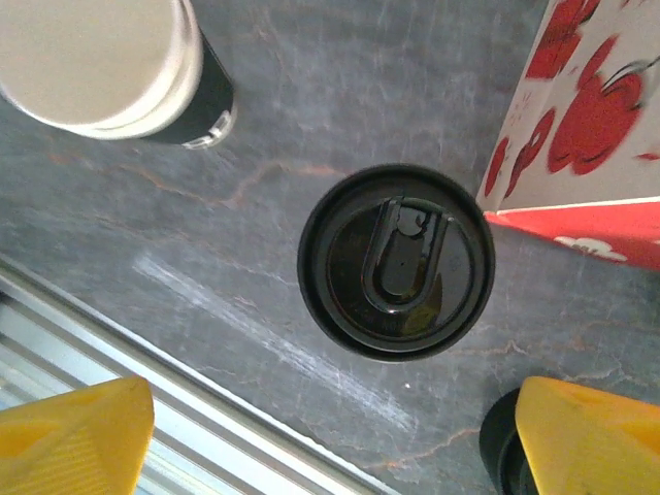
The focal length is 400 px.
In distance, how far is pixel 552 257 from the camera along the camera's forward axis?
0.936 feet

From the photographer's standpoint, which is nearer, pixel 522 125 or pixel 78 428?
pixel 78 428

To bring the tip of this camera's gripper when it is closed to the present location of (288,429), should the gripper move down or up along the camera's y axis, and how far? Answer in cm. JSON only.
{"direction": "down", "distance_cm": 10.7}

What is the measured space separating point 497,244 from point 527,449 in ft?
0.706

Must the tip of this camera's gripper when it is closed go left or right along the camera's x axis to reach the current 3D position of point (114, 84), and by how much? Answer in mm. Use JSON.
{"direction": "left", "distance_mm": 93}

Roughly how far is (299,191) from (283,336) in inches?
4.27

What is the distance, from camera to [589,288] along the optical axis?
0.285 meters

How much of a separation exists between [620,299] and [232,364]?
287 millimetres

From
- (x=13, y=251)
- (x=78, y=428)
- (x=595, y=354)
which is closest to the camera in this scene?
(x=78, y=428)

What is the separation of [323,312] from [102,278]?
0.214 m

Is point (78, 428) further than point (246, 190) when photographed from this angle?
No

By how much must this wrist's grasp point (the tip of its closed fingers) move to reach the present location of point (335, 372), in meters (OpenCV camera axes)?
(0.001, 0.061, 0.208)

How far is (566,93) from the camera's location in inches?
7.50

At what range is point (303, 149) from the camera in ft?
0.950

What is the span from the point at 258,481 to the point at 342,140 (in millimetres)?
268

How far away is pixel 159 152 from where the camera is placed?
0.296m

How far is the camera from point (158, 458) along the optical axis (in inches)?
12.40

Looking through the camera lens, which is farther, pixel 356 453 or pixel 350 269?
pixel 356 453

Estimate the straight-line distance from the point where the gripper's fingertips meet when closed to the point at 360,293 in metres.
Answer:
0.079

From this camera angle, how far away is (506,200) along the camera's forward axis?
21.9 cm

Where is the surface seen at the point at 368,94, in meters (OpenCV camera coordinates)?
(0.024, -0.106, 0.284)

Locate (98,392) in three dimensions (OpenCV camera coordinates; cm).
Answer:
(-4.8, 3.0, 8.1)

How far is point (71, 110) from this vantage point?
170 mm

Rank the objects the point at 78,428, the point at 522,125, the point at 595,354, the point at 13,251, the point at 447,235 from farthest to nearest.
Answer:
the point at 13,251, the point at 595,354, the point at 522,125, the point at 447,235, the point at 78,428

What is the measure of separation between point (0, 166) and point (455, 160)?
0.340 metres

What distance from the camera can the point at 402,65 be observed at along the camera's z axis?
281mm

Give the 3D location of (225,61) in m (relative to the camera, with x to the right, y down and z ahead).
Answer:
(-0.078, -0.132, 0.288)
